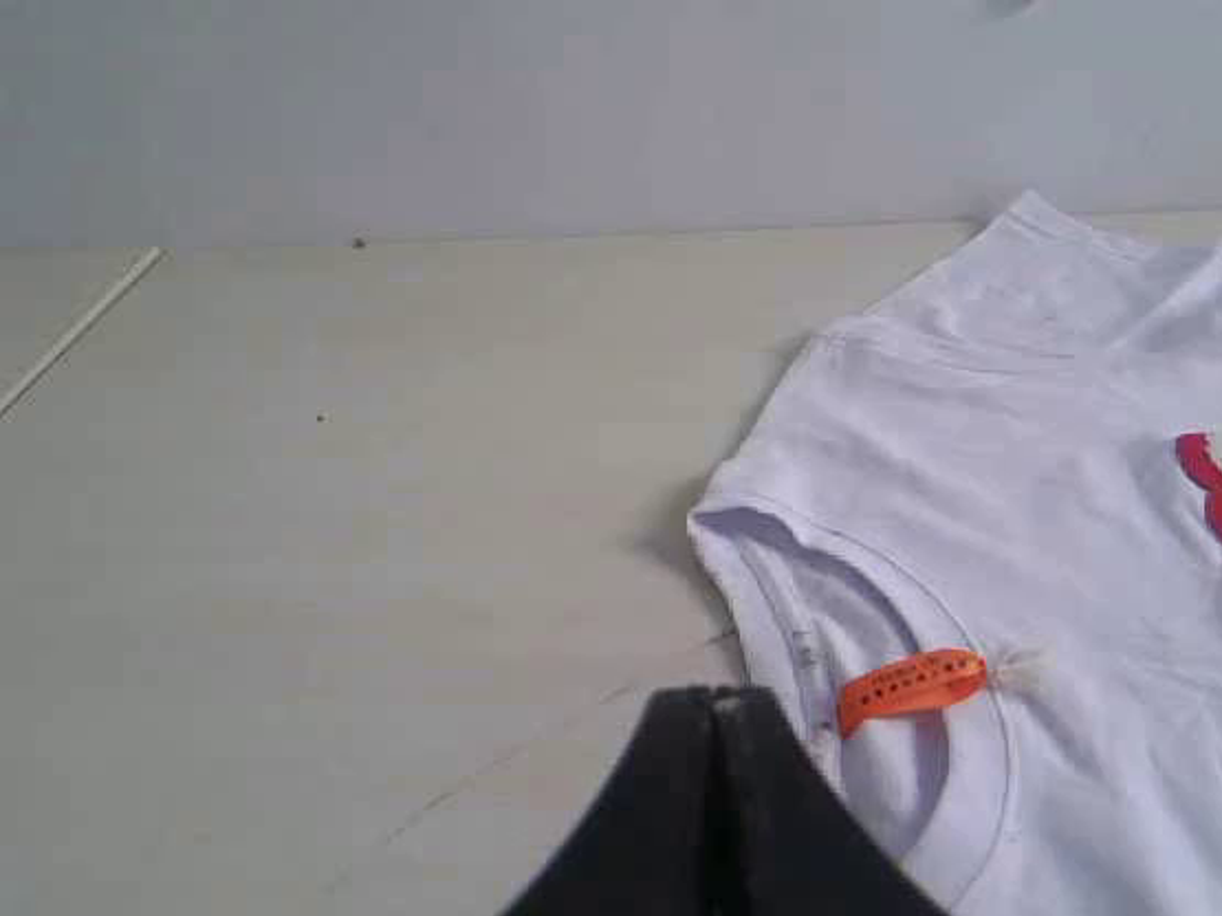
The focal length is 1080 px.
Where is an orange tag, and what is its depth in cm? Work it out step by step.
Pixel: (910, 690)
Edges: (837, 708), (986, 666)
Size in the image = sqrt((986 - 837)**2 + (708 - 666)**2) = 155 px
Real size ~ 5.1 cm
Depth = focal length * real size / size in the image = 1080 * 5.1 / 155 = 35.5 cm
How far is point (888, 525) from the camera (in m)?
0.433
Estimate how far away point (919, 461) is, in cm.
46.8
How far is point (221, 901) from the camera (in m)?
0.308
